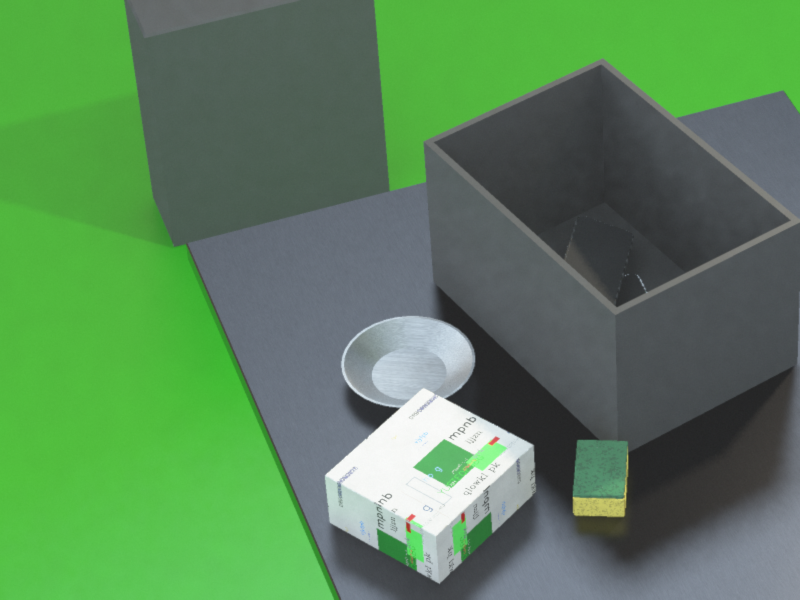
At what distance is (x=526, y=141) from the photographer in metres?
3.829

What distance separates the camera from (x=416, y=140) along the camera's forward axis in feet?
18.373

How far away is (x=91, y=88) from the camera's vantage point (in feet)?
18.924

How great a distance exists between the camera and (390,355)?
149.10 inches

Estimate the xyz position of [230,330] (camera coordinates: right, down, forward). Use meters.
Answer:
(-0.204, 0.037, 3.843)

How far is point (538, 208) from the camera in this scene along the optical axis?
12.825 feet

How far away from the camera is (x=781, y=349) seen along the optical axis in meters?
3.706

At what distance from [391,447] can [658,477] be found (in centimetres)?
30.8

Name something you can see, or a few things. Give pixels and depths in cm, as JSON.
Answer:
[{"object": "sponge", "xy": [600, 478], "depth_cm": 356.9}, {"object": "phone", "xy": [599, 254], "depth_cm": 382.7}]

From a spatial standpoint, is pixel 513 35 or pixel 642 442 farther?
pixel 513 35

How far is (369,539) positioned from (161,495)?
4.813ft

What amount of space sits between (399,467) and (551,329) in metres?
0.256

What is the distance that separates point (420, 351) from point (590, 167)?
13.17 inches

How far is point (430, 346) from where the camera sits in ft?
12.436

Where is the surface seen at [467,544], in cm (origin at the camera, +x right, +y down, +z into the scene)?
(7.5, 27.0, 352.8)

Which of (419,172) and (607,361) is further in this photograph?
(419,172)

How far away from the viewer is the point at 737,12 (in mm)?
5820

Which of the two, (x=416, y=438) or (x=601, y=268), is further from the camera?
(x=601, y=268)
